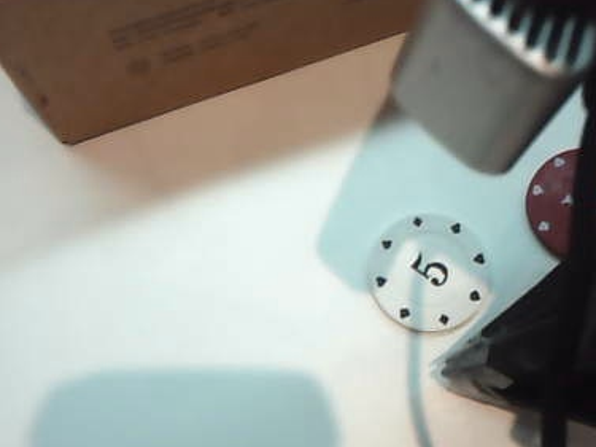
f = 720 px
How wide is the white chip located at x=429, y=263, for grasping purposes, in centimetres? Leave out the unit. 3.8
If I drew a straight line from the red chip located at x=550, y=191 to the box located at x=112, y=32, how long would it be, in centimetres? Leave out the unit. 14.0
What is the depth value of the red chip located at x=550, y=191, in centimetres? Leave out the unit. 23.6
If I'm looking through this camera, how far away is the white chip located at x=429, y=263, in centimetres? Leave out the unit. 23.0
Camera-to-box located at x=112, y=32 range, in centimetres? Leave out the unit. 19.9
